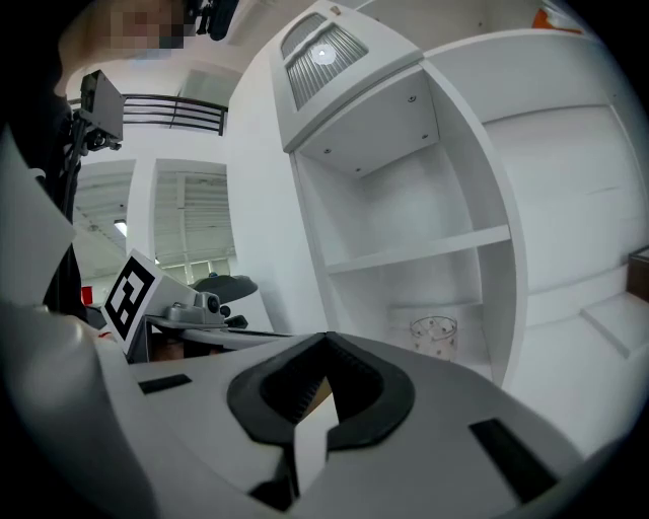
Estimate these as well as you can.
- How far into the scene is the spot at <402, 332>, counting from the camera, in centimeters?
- around 39.6 cm
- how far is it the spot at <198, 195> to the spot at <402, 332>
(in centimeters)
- around 284.4 cm
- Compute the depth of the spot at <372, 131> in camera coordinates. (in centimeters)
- around 24.0 cm
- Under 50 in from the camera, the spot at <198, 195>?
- nope
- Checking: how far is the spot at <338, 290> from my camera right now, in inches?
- around 11.1 in
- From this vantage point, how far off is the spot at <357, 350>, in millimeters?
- around 78 mm
